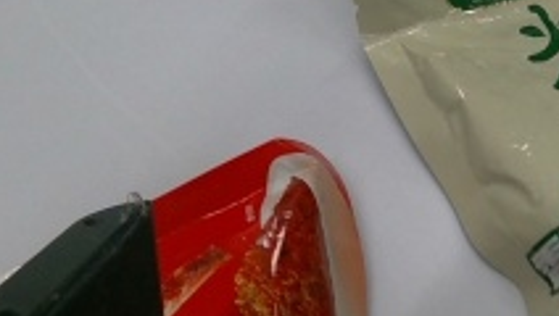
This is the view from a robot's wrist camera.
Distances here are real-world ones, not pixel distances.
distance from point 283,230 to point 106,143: 8.4 centimeters
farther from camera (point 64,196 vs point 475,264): Point 64,196
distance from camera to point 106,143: 18.8 centimeters
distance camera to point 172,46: 20.6 centimeters
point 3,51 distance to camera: 22.7 centimeters
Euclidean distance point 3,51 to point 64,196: 7.8 centimeters
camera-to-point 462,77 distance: 15.5 centimeters
